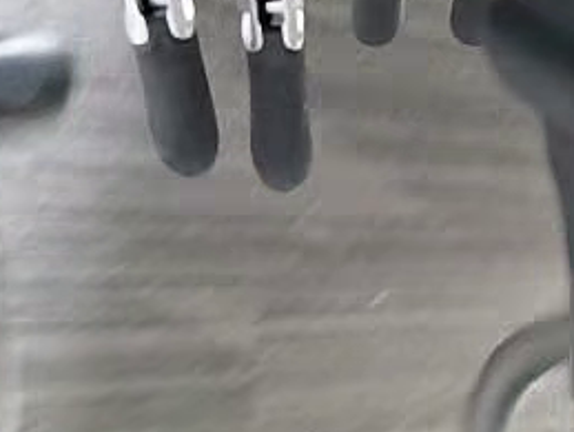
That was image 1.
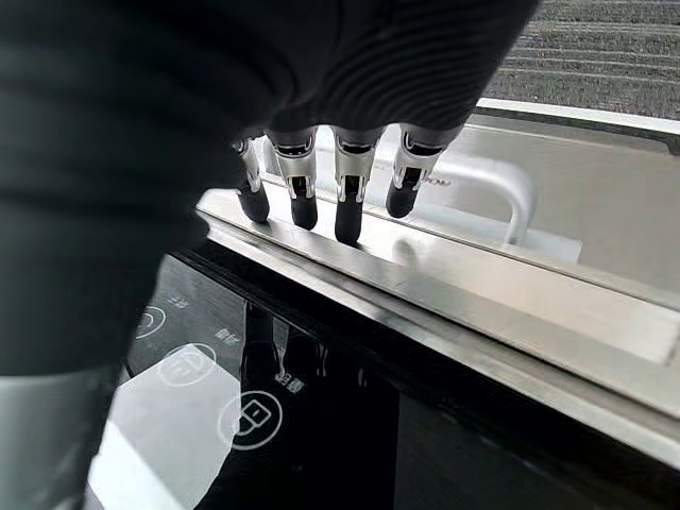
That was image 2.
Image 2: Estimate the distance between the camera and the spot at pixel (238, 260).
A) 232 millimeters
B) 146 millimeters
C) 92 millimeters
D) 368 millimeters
B
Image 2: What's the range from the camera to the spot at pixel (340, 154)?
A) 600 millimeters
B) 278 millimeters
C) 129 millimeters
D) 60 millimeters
C
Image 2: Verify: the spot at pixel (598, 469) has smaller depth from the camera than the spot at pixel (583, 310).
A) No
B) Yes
B
